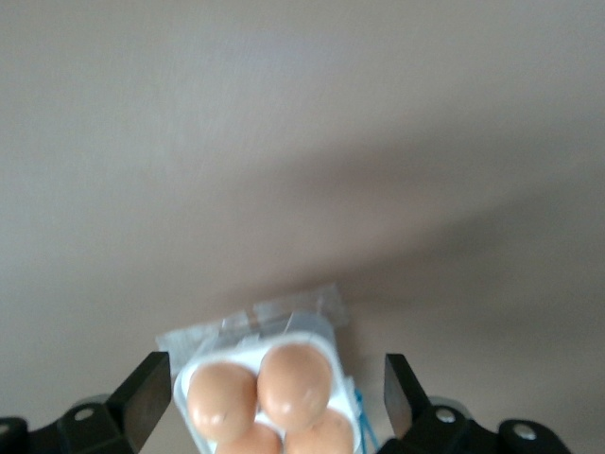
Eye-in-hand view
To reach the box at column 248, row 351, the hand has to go left.
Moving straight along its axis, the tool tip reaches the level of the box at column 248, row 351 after 5 centimetres.
